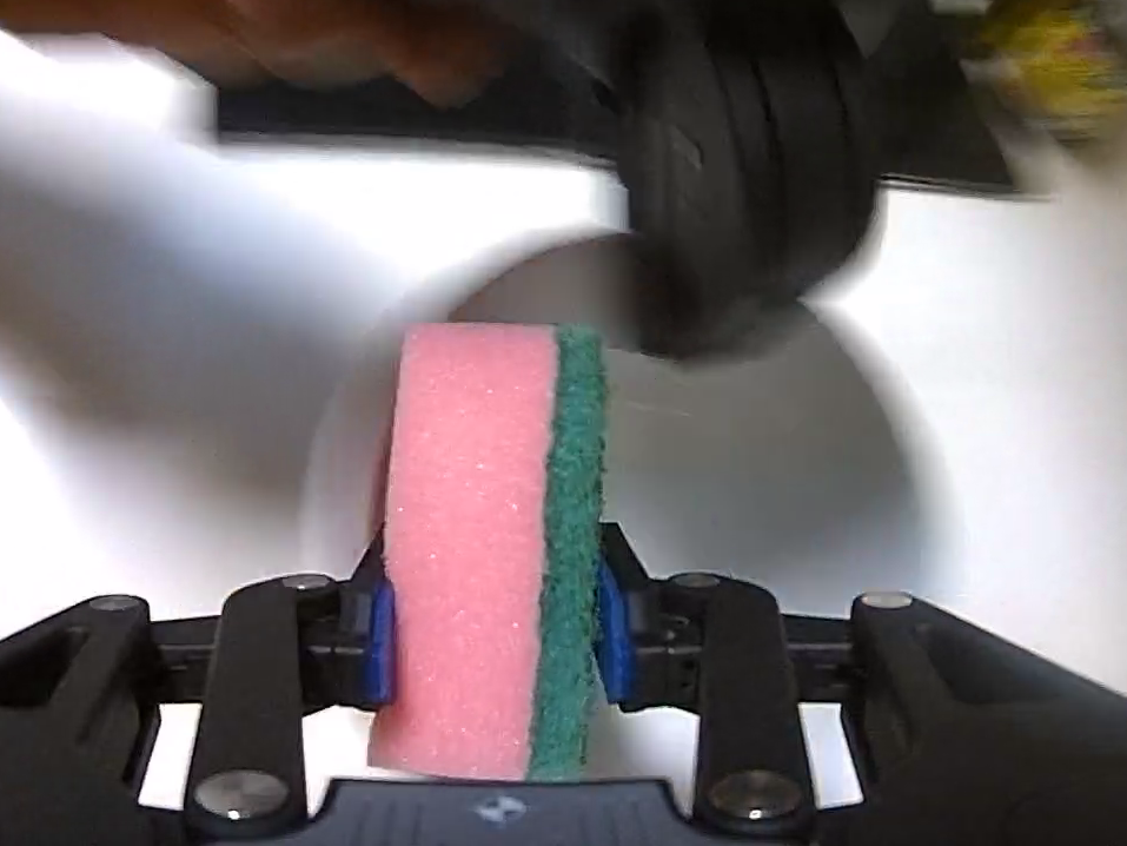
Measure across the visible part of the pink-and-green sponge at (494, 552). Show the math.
True size ≈ 3.0 cm
Edge pixels: (383, 547), (603, 557)
Size in pixels = √((603 - 383)² + (557 - 547)²) = 220 px
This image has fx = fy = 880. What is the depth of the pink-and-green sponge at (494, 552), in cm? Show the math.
Depth = focal length × true size / size in pixels = 880 × 3.0 / 220 = 12.0 cm
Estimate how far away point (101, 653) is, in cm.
7.3
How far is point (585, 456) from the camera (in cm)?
12.0
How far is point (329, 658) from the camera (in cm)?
9.2
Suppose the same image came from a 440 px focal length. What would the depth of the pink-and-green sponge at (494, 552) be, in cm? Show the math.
Depth = focal length × true size / size in pixels = 440 × 3.0 / 220 = 6.0 cm
